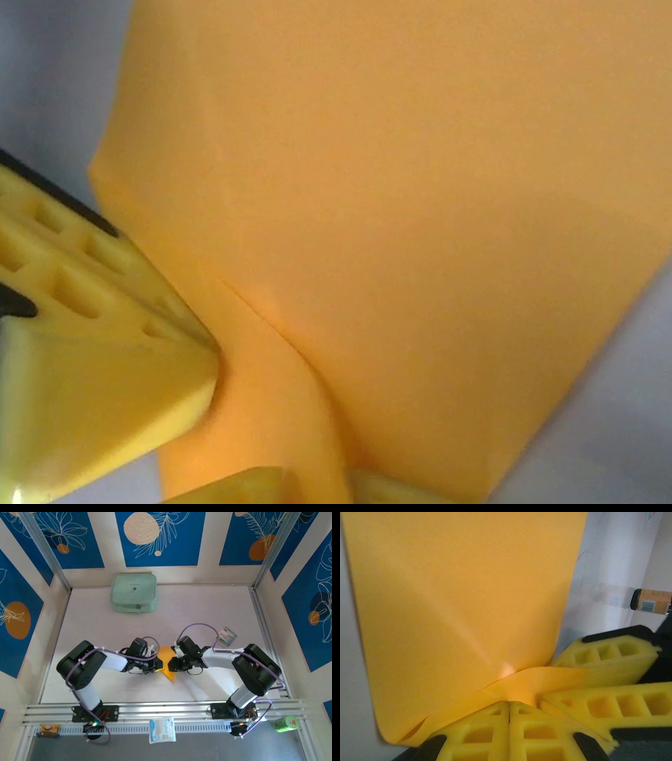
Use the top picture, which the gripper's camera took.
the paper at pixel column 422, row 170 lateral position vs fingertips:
0.015 metres right
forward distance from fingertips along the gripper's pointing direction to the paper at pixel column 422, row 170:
0.010 metres
